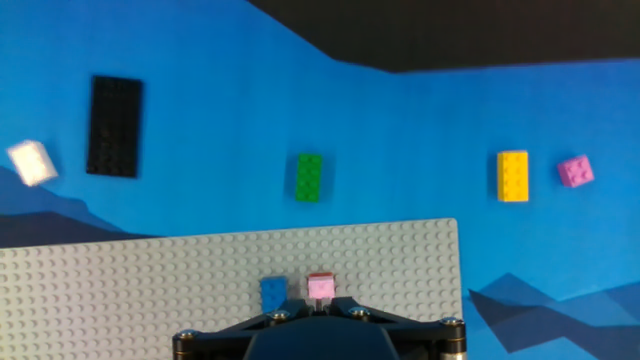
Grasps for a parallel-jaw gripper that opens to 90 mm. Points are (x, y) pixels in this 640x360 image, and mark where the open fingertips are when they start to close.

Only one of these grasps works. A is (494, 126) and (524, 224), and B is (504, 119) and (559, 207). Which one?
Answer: A

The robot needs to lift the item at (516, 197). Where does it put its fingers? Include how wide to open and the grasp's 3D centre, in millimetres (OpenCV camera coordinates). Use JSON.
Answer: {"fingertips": [[507, 212], [516, 139]], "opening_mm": 50, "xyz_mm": [129, -7, 310]}

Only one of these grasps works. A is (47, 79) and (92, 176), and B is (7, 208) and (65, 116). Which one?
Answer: B

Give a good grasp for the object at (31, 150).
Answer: [[9, 177], [64, 150]]

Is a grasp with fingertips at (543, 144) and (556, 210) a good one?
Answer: No

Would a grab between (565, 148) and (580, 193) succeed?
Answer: Yes

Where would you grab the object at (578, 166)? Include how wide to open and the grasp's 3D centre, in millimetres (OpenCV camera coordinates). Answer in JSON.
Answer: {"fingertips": [[547, 181], [598, 161]], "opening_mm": 39, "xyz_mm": [171, -10, 312]}

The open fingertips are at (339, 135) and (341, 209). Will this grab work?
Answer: No

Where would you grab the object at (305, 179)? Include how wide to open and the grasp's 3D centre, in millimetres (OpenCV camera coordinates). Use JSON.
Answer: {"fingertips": [[280, 176], [334, 178]], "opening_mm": 37, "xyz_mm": [-11, -6, 305]}

